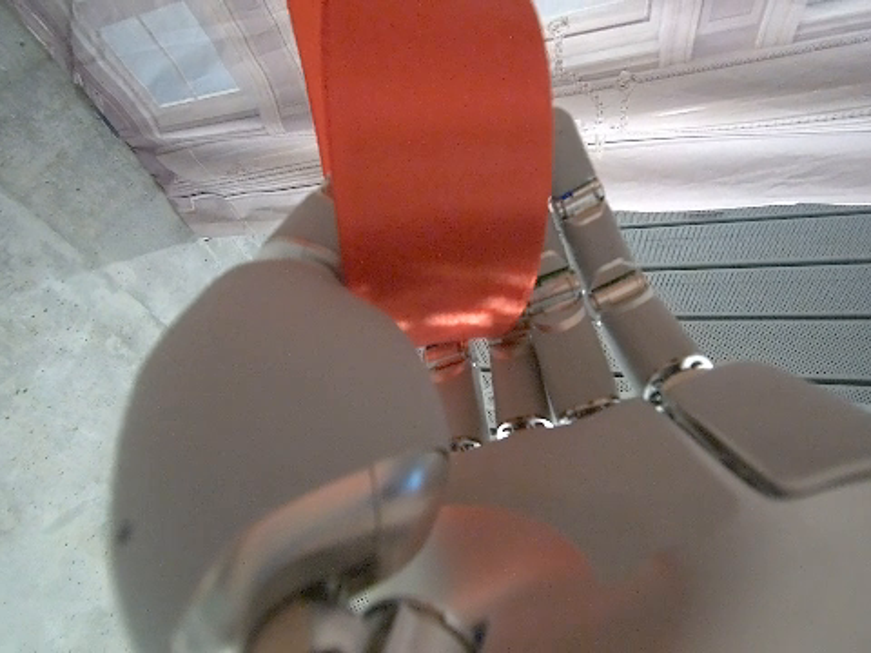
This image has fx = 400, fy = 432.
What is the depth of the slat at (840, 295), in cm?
117.6
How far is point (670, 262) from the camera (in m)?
1.33
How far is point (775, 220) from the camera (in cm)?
129.0
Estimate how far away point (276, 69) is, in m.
0.57
